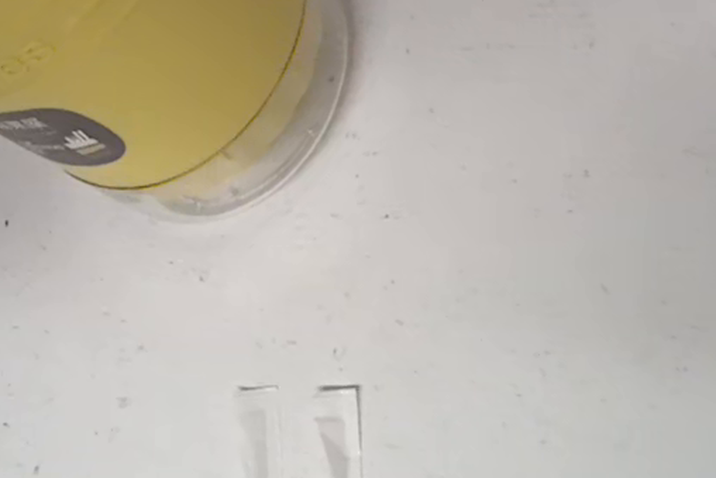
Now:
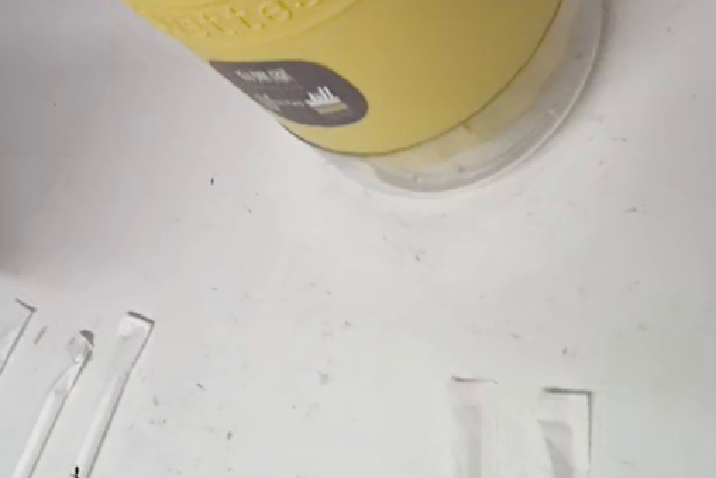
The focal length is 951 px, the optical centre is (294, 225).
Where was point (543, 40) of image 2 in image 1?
[285, 69]
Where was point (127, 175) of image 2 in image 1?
out of view
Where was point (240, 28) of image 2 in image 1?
out of view
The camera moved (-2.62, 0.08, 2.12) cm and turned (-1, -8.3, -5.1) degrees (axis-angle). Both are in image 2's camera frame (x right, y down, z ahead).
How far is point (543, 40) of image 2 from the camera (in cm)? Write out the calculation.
Same point in image 1: (285, 69)
Lens distortion: small, but non-square pixels can throw off triangulation
Estimated depth ≈ 26.8 cm
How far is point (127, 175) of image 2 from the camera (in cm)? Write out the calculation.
Same point in image 1: out of view, so can't triangulate
Estimated depth ≈ 39.8 cm
